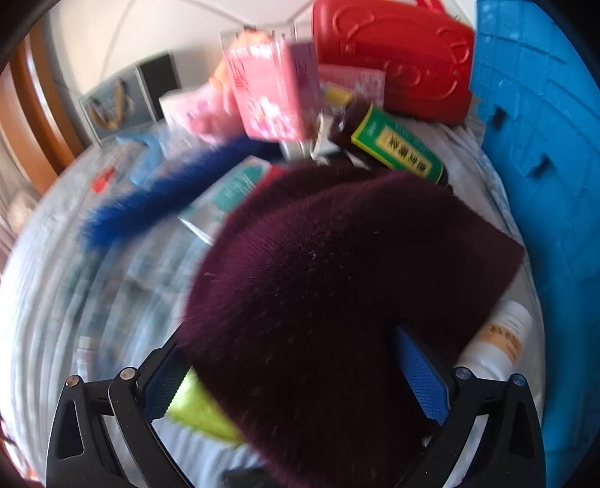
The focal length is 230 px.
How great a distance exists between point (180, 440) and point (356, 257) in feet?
0.54

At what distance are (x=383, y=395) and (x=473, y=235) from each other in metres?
0.11

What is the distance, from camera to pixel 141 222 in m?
0.22

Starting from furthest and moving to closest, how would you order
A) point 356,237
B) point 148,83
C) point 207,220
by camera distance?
point 148,83, point 207,220, point 356,237

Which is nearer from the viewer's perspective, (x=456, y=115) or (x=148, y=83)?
(x=456, y=115)

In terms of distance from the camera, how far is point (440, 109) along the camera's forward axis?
0.28 meters

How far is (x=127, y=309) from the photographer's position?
165 mm

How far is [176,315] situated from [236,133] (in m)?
0.22

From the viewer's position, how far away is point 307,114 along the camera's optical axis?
0.656 ft

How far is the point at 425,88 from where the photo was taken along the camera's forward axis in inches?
10.18

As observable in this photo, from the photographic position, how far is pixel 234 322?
0.08m

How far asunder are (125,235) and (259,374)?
0.24 m

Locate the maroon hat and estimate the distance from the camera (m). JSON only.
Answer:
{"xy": [337, 270], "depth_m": 0.092}

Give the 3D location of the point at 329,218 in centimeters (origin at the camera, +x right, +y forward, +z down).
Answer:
(1.4, 9.7, -1.6)

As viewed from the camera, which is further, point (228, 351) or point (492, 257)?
point (492, 257)

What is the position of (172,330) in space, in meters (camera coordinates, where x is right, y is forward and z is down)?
(-0.095, 0.155, 0.057)

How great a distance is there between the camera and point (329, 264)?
3.60 inches

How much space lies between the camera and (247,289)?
0.09 meters
